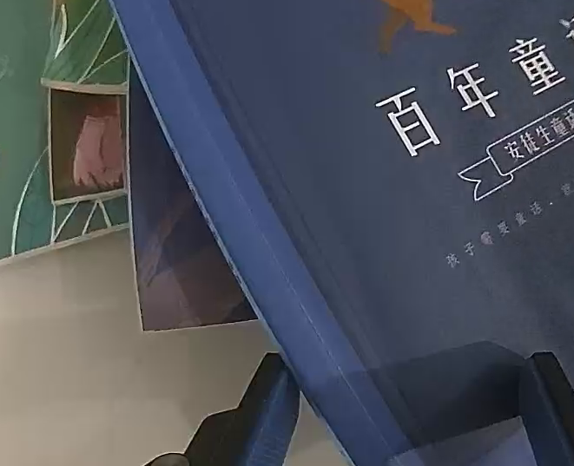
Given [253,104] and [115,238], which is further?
[115,238]

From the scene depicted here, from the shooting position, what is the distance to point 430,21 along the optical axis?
12.3cm

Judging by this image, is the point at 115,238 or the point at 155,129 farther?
the point at 115,238

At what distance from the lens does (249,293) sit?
0.113 metres

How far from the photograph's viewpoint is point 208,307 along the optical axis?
0.124 meters

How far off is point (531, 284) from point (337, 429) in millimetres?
54

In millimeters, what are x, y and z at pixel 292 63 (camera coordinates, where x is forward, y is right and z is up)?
(122, 0, 40)

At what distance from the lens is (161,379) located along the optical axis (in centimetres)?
15.0

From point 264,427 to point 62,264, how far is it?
0.307 ft

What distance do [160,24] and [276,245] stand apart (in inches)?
2.46

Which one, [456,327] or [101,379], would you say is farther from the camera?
[101,379]

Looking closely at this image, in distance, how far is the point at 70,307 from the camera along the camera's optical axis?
0.505ft

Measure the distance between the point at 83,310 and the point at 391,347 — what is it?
0.095 meters

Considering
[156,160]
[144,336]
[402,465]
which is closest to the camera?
[402,465]

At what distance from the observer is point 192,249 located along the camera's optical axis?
12.7cm

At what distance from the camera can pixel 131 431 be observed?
0.147 metres

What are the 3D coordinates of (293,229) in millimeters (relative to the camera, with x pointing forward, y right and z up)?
(115, 1, 1)

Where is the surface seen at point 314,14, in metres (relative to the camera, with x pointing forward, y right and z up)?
(0.124, 0.005, 0.054)

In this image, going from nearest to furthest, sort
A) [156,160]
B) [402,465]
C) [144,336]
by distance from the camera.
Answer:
[402,465] → [156,160] → [144,336]

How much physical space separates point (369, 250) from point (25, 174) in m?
0.112

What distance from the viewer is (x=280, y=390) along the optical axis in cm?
10.6

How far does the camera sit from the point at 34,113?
0.159 m

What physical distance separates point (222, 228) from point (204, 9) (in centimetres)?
5.5
